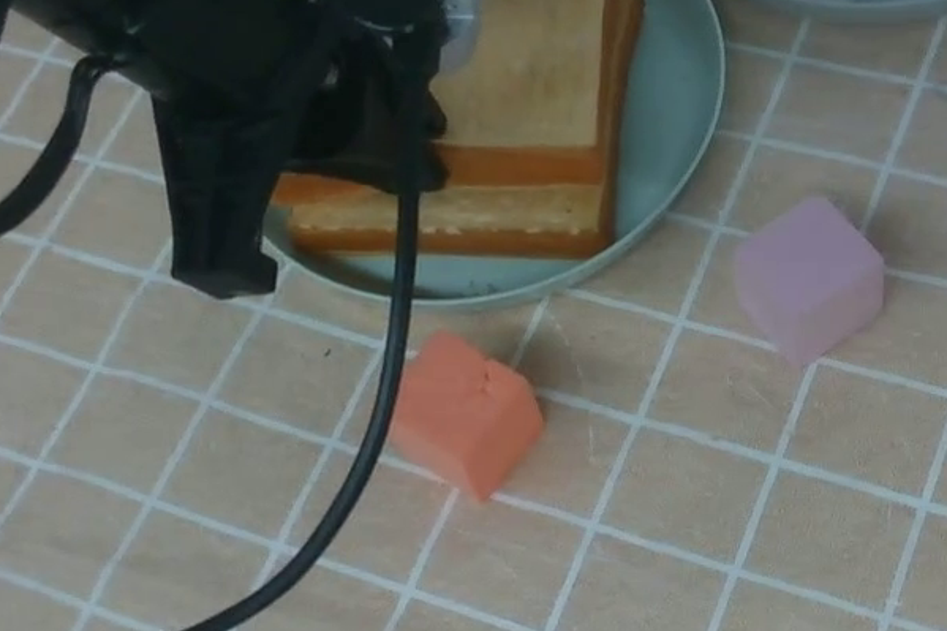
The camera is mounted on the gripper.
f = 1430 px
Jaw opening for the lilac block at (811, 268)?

Somewhere near 44 mm.

